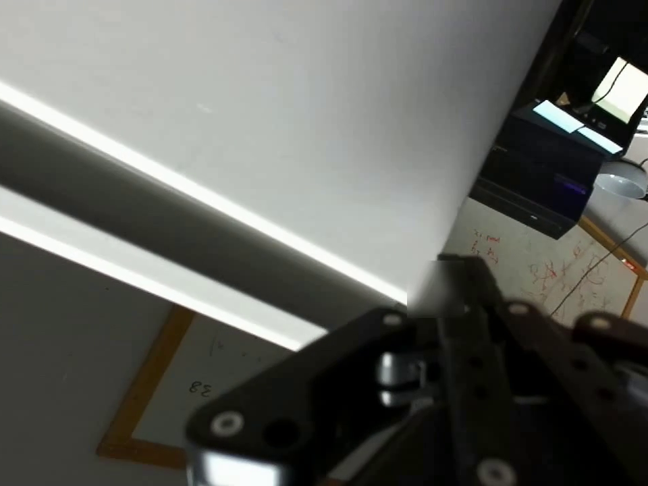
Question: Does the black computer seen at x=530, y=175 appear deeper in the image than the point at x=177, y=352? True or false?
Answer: false

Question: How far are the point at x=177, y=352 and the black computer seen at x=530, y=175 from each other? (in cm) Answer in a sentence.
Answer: Measured point to point, the point at x=177, y=352 and the black computer seen at x=530, y=175 are 90.5 centimetres apart.

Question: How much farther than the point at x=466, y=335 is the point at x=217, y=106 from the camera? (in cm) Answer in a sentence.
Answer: The extra depth of the point at x=217, y=106 over the point at x=466, y=335 is 5.0 centimetres.

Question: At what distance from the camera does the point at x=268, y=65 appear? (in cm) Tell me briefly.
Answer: The depth at the point at x=268, y=65 is 16.5 centimetres.

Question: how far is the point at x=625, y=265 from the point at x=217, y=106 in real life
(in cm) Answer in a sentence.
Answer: In the real scene, the point at x=217, y=106 and the point at x=625, y=265 are separated by 227.2 centimetres, point to point.

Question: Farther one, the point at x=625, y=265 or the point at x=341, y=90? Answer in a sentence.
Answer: Between the point at x=625, y=265 and the point at x=341, y=90, the one lying at greater depth is the point at x=625, y=265.

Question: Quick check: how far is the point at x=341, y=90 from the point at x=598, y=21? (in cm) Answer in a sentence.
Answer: Taking depth into account, the point at x=341, y=90 and the point at x=598, y=21 are 79.8 centimetres apart.

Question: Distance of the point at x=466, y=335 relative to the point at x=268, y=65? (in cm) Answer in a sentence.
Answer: Between the point at x=268, y=65 and the point at x=466, y=335, the distance is 10.9 centimetres.

